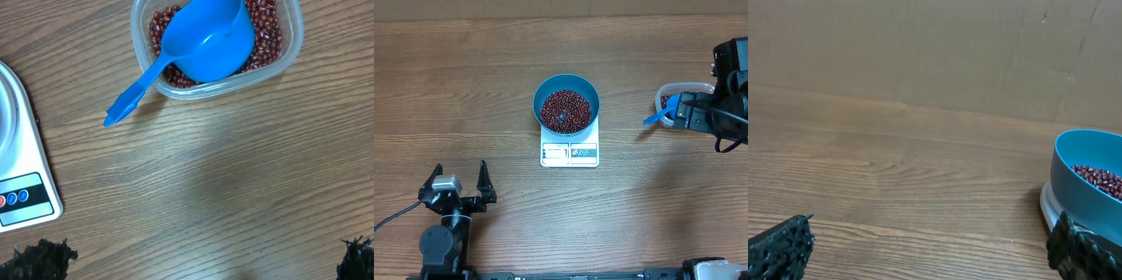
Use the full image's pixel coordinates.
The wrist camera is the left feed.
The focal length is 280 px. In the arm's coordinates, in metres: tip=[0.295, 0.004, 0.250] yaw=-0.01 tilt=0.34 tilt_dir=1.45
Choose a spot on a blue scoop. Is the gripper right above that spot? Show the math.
Blue scoop: at (209, 39)
Where the gripper would land: (199, 164)
Offset right in the picture ≈ 0.007 m
Offset up in the picture ≈ 0.119 m
Picture right, in the arm's axes = (cos(yaw), sin(yaw)) = (cos(-0.01), sin(-0.01)) = (1.000, -0.010)
Picture up, in the arm's axes = (-sin(yaw), cos(yaw)) = (0.010, 1.000)
Move = offset right * picture right + offset up * picture up = 0.007 * (1.000, -0.010) + 0.119 * (0.010, 1.000) = (0.008, 0.119) m
Target = tip + move = (0.295, 0.004) + (0.008, 0.119) = (0.303, 0.123) m
Distance to move = sqrt(0.008^2 + 0.119^2) = 0.119 m
Lined up (within 0.02 m)? 0.119 >= 0.02, so no
